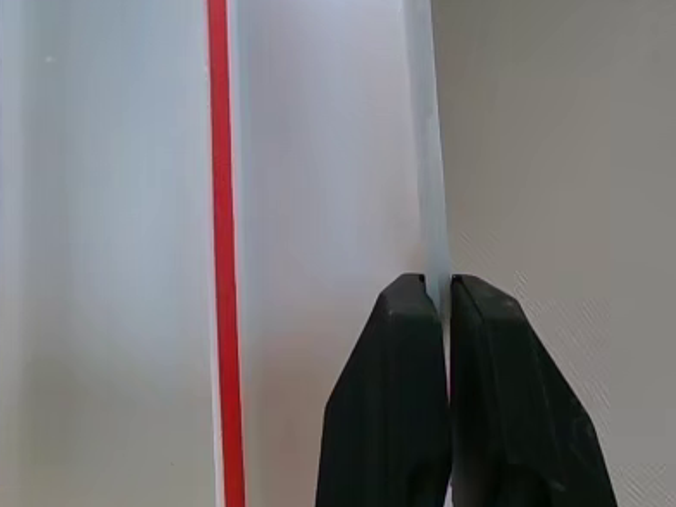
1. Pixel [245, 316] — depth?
I'd say 0.141 m.
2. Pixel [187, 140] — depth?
I'd say 0.148 m.
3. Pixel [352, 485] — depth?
I'd say 0.074 m.
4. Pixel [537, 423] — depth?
I'd say 0.081 m.
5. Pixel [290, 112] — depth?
I'd say 0.147 m.
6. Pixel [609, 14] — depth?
I'd say 0.142 m.
